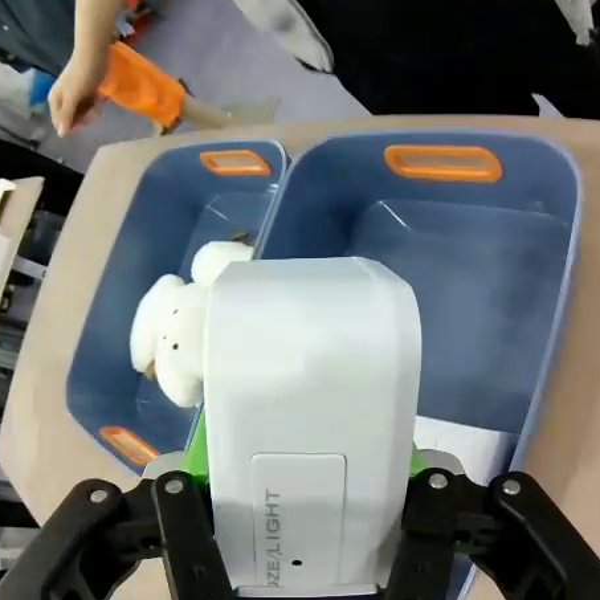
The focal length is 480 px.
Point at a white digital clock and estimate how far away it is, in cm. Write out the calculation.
Pixel: (313, 419)
Endpoints: (205, 426), (413, 426)
Size in pixels = 413 − 205 = 208 px
True size ≈ 4.3 cm
Depth = focal length × true size ÷ size in pixels = 480 × 4.3 ÷ 208 = 9.9 cm
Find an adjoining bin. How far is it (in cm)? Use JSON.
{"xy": [126, 325], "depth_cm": 48.0}
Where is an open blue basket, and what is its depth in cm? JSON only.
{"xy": [549, 233], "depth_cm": 28.9}
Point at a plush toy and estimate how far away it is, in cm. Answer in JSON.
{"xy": [167, 341], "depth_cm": 35.1}
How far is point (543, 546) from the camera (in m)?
0.078
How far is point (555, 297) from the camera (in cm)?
27.6
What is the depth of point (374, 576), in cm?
9.9
